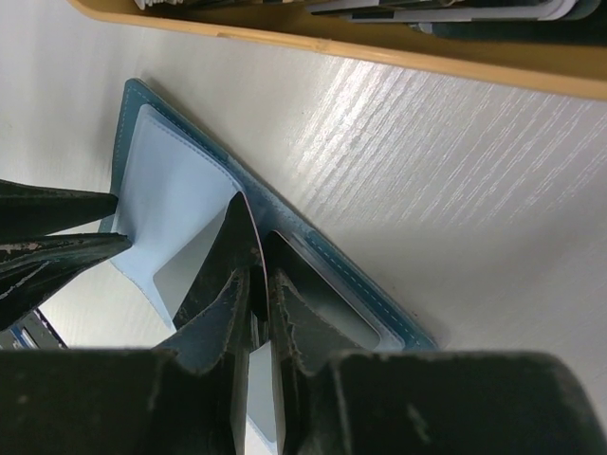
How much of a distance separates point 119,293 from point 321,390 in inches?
8.72

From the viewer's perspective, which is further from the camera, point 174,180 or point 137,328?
point 137,328

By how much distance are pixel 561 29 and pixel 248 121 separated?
9.4 centimetres

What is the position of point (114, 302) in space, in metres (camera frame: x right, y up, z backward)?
(-0.116, -0.046, -0.241)

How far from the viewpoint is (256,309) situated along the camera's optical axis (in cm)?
14.4

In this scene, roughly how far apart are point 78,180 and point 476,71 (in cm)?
22.1

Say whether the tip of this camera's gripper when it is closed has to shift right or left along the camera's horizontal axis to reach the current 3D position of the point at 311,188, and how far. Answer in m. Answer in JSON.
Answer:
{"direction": "right", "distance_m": 0.018}

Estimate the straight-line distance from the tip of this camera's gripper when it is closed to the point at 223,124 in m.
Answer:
0.059

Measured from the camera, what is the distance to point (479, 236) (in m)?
0.118

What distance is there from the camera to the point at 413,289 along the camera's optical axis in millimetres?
133

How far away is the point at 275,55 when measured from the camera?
0.134 metres

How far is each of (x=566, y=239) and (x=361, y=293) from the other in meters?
0.059

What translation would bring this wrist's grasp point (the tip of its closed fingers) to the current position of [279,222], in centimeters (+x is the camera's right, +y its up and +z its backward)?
(0.7, 1.9, 0.0)

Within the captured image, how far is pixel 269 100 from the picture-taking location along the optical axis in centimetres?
14.0

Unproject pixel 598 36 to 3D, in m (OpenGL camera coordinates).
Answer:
(0.058, 0.037, -0.086)

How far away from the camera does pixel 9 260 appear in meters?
0.149

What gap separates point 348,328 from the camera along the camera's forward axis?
0.141 m

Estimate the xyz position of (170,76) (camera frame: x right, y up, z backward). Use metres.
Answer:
(-0.054, 0.061, -0.162)

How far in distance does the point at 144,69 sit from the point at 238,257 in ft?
0.297

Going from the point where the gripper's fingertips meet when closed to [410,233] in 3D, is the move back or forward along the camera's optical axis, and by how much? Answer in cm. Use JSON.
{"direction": "back", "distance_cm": 2.0}

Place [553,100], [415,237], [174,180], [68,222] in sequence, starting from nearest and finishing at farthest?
[553,100]
[415,237]
[174,180]
[68,222]

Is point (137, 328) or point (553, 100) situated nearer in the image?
point (553, 100)

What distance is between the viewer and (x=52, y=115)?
0.219 meters

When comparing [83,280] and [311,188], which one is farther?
[83,280]

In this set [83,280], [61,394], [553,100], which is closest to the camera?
[61,394]

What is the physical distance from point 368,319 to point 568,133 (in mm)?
75

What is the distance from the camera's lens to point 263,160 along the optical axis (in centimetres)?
14.9
